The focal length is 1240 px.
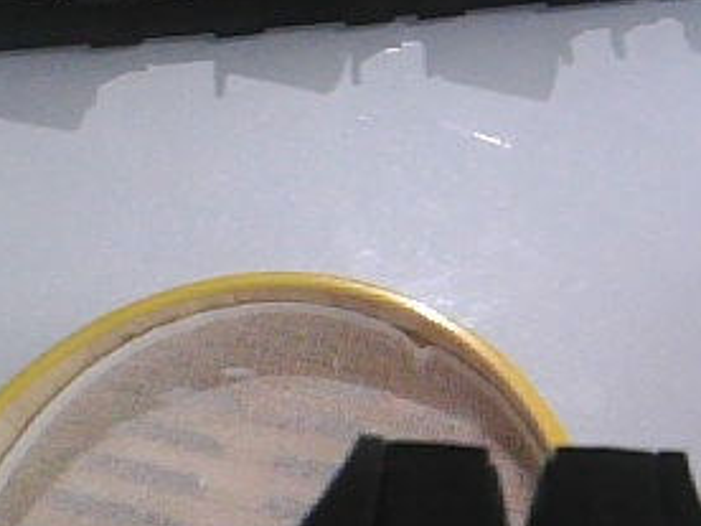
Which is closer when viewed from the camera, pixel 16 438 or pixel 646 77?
pixel 16 438

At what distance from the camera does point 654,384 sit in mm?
471

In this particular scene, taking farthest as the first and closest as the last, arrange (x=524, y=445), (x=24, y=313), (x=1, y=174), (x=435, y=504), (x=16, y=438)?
1. (x=1, y=174)
2. (x=24, y=313)
3. (x=16, y=438)
4. (x=524, y=445)
5. (x=435, y=504)

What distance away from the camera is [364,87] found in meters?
0.57

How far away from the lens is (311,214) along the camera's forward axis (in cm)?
53.9

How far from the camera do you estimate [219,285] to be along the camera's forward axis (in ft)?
1.50

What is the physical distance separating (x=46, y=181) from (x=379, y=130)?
5.74 inches

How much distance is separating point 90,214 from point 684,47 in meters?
0.27

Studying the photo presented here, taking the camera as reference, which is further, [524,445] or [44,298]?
[44,298]

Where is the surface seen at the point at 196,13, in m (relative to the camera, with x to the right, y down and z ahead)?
(-0.070, -0.115, 0.591)

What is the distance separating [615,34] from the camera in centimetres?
56.8

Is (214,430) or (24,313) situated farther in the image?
(24,313)

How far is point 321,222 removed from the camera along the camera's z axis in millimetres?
536

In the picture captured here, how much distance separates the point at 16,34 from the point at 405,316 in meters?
0.27

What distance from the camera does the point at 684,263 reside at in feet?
1.63

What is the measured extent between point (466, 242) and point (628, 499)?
418mm

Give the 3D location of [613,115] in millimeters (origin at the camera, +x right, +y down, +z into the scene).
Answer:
(116, -66, 542)

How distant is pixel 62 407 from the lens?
1.514 ft

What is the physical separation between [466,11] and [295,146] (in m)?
0.11

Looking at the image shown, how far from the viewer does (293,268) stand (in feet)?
1.73

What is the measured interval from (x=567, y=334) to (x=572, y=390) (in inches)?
0.96

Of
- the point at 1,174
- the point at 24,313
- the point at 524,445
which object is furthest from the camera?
the point at 1,174

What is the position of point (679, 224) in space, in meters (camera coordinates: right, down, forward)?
(0.137, -0.016, 0.507)
